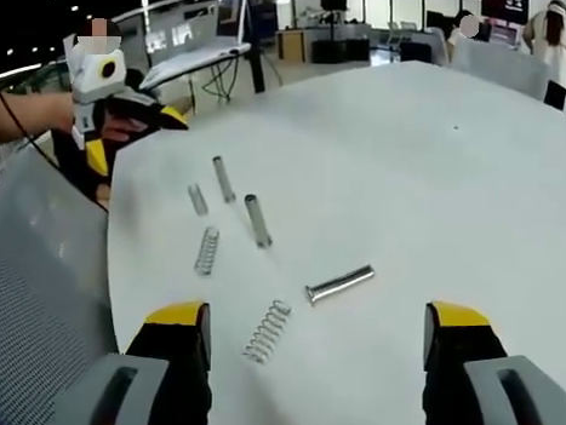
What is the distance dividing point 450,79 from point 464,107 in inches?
12.99

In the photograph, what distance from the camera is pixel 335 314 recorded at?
192 mm

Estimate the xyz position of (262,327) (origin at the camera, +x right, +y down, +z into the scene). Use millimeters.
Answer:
(-18, 93, 194)

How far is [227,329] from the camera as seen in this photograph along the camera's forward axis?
19.5 cm

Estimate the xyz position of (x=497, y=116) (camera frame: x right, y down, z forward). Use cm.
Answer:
(51.2, -22.4, 42.4)

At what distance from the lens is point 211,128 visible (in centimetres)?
53.3

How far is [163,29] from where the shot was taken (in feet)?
13.371

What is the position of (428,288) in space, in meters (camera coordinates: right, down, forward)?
(0.122, 0.068, 0.188)

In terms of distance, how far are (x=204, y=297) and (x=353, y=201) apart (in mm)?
190

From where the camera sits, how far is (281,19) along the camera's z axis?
14.954ft

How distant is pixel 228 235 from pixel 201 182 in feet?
0.429

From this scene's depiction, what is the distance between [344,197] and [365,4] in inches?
250.34

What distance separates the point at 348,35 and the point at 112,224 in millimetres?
5611

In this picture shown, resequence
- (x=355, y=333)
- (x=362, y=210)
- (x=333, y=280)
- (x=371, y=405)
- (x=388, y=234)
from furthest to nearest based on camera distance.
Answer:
(x=362, y=210) > (x=388, y=234) > (x=333, y=280) > (x=355, y=333) > (x=371, y=405)

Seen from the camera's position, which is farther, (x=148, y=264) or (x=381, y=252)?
(x=148, y=264)

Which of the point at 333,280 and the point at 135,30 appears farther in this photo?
the point at 135,30

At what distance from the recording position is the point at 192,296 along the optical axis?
225 millimetres

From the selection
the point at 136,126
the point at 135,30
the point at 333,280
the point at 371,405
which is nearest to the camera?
the point at 371,405

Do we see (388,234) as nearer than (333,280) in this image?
No

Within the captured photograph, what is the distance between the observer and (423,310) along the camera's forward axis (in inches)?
6.89

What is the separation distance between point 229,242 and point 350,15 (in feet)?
20.742

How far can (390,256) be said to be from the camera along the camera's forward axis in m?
0.222

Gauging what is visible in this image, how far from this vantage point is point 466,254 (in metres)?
0.201
